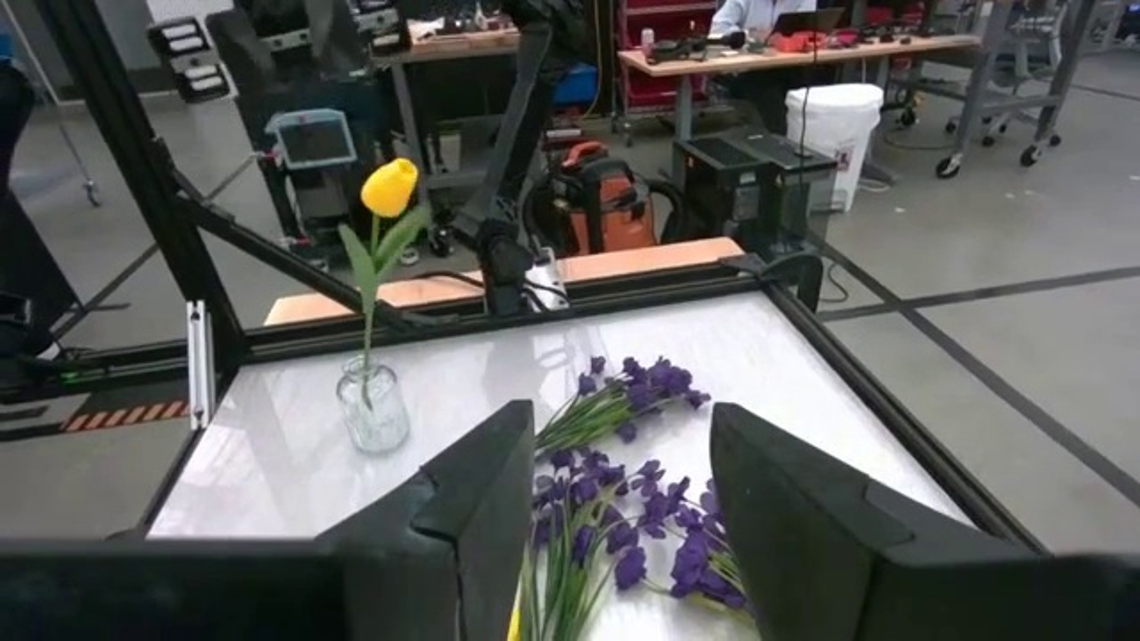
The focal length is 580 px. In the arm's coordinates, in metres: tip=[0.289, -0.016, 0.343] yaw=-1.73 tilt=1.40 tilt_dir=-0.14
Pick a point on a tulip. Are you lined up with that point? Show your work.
Tulip: at (387, 187)
Where the gripper would land if it went straight down: below the picture
Gap right in the picture ≈ -0.148 m
Gap up in the picture ≈ 0.314 m
Picture right, in the arm's axes = (cos(yaw), sin(yaw)) = (cos(-1.73), sin(-1.73)) = (-0.159, -0.987)
Picture up, in the arm's axes = (-sin(yaw), cos(yaw)) = (0.987, -0.159)
Move = gap right · picture right + gap up · picture up = -0.148 · (-0.159, -0.987) + 0.314 · (0.987, -0.159) = (0.333, 0.096) m
Target = tip + move = (0.289, -0.016) + (0.333, 0.096) = (0.622, 0.080) m
Distance to move = √(0.333² + 0.096²) = 0.347 m
Lined up (within 0.02 m)? 0.347 ≥ 0.02, so no
